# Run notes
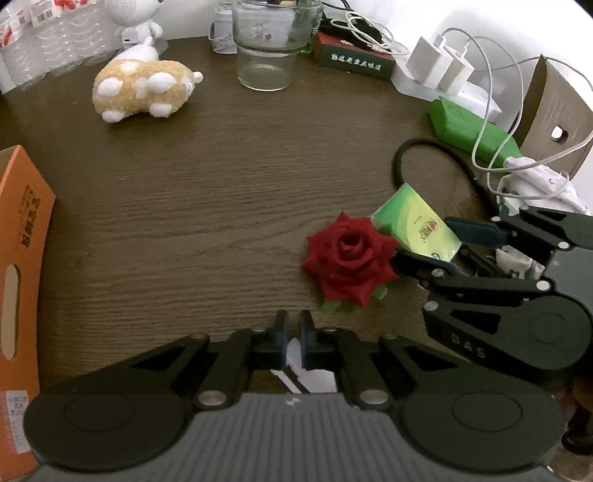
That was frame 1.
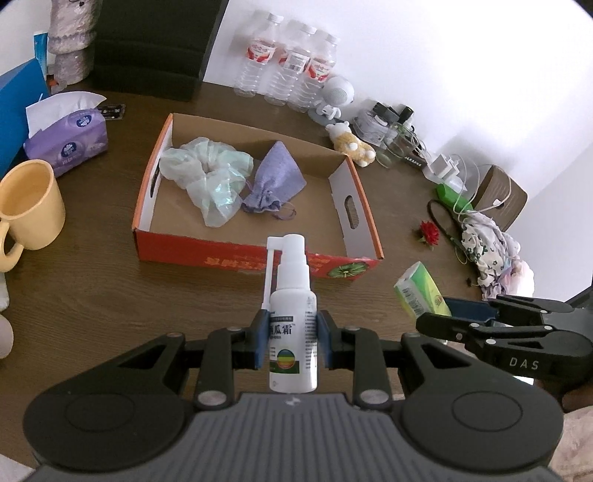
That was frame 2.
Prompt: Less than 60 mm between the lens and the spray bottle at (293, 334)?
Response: no

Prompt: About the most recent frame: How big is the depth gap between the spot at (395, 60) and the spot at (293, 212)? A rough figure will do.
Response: 114 mm, approximately.

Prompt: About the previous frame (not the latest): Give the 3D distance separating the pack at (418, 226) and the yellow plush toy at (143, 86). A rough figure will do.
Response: That's roughly 261 mm.

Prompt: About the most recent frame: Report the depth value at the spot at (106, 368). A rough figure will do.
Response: About 62 mm.

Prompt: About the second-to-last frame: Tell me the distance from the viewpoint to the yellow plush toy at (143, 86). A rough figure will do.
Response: The depth is 190 mm.

